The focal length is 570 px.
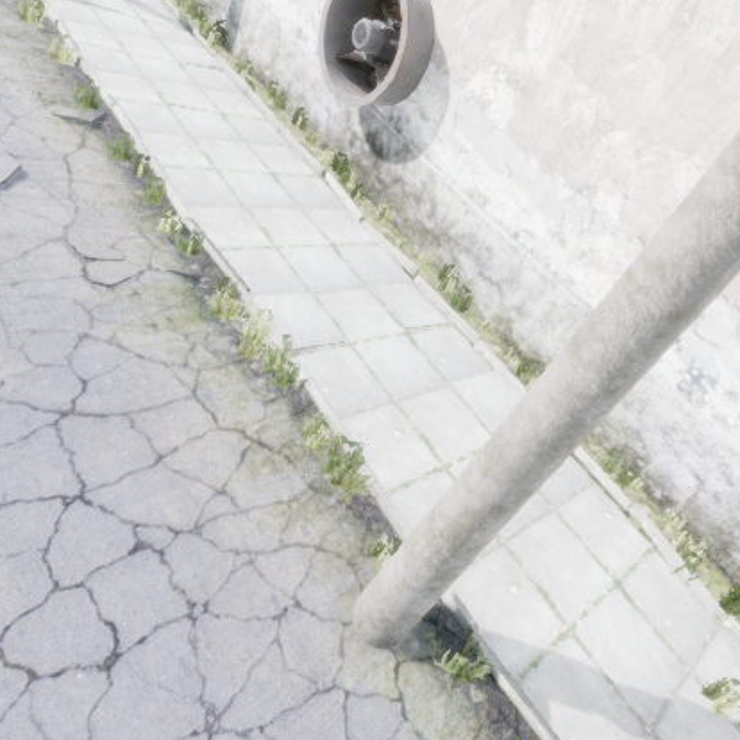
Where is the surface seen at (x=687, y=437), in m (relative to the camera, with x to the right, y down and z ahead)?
(3.99, 0.83, 6.93)

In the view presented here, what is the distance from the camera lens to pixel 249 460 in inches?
219

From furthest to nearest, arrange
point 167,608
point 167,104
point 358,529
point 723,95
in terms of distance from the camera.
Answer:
1. point 167,104
2. point 723,95
3. point 358,529
4. point 167,608

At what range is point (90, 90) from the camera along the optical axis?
8.73m

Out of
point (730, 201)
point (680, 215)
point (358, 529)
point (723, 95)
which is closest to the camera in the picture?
point (730, 201)

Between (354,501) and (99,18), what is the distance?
11.5 meters

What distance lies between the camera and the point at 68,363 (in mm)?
5569

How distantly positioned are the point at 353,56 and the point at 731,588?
9895 millimetres

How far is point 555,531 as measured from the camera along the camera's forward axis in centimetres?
638

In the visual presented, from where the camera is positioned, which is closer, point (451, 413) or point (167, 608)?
point (167, 608)

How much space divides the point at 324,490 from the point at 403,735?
209cm

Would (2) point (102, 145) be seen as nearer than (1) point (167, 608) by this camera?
No

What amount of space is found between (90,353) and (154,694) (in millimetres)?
3133

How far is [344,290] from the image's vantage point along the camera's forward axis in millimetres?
8118

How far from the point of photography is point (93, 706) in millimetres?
3871

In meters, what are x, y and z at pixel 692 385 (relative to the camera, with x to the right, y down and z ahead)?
(3.99, 0.18, 6.76)

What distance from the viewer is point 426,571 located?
4.02 meters

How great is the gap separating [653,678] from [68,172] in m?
8.89

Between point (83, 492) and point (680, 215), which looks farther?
point (83, 492)

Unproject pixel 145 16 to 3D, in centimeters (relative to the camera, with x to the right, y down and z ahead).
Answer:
(-491, -783, 1261)

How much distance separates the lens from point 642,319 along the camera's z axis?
101 inches

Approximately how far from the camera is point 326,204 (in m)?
9.72

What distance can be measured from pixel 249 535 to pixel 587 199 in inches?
230
